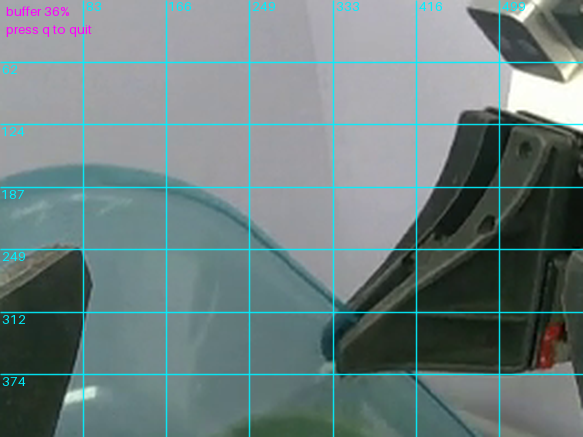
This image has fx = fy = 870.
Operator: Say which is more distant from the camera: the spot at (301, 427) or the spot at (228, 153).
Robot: spot at (228, 153)
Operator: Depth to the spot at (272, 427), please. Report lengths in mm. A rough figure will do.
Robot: 313
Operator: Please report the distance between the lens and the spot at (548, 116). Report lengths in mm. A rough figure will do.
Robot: 356
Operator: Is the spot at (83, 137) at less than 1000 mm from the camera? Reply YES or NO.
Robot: YES.
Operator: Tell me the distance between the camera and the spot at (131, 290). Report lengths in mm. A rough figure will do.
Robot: 295
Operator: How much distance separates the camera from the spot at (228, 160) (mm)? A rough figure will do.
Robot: 967
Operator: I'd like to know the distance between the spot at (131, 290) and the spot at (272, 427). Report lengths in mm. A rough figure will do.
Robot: 71
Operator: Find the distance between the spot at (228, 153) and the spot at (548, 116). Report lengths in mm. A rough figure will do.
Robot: 633
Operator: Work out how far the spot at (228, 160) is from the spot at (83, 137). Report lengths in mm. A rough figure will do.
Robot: 190
